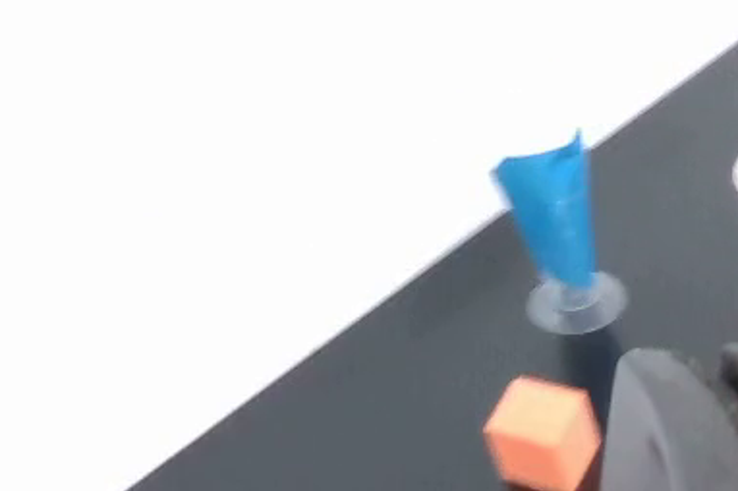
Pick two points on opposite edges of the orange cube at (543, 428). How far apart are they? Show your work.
Real size ≈ 5.1 cm
Edges: (528, 485), (556, 385)
Apparent size = √((556 - 528)² + (485 - 385)²) = 104 px
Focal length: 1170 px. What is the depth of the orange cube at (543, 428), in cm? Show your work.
Depth = focal length × real size / apparent size = 1170 × 5.1 / 104 = 57.4 cm
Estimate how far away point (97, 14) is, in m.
0.558
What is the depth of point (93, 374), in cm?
63.0
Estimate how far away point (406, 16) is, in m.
0.655
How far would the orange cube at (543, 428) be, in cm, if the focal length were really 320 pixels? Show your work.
Depth = focal length × real size / apparent size = 320 × 5.1 / 104 = 15.7 cm
